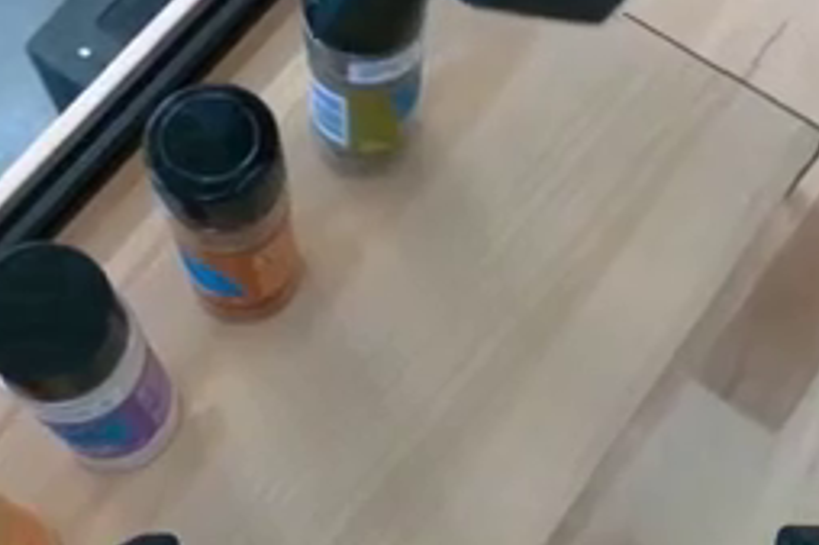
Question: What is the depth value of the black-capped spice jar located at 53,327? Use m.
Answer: 0.306 m

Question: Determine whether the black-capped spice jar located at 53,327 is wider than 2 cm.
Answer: yep

